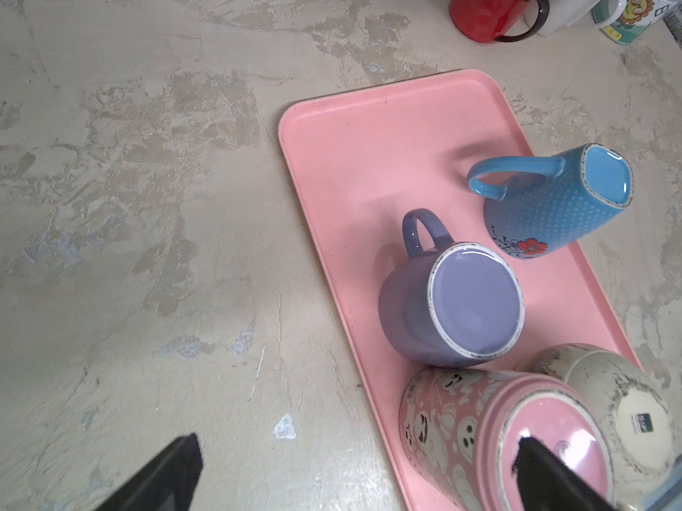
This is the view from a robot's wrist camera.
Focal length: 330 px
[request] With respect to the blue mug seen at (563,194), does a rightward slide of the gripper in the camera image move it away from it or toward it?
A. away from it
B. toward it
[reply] B.
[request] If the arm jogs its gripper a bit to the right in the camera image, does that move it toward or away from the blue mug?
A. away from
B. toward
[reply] B.
